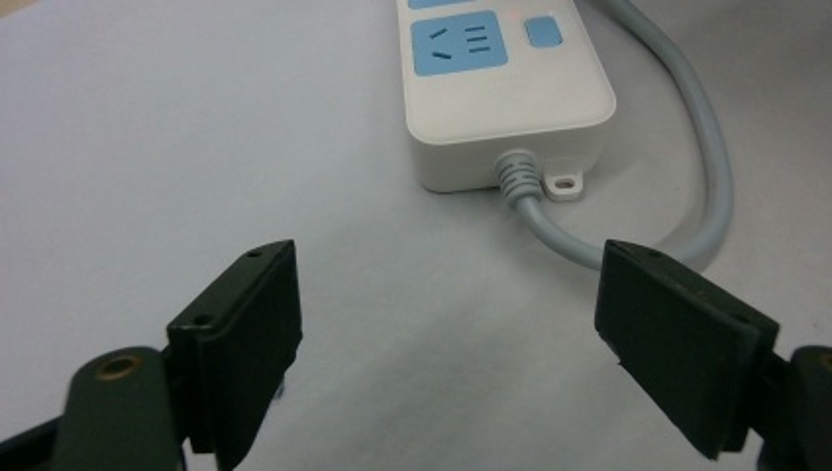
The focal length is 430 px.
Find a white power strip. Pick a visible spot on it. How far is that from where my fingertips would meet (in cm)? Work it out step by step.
Where the fingertips would meet: at (452, 264), depth: about 11.4 cm
White power strip: at (509, 93), depth: about 14.7 cm
Ahead = object depth - fingertip depth = 14.7 - 11.4 = 3.3 cm
Right of the fingertips: about 2.3 cm
Down from the fingertips: about -5.7 cm
Distance = sqrt(ahead^2 + right^2 + down^2) = sqrt(3.3^2 + 2.3^2 + (-5.7)^2) = 7.0 cm
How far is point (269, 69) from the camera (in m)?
0.216
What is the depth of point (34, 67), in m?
0.243
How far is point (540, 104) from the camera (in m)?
0.143
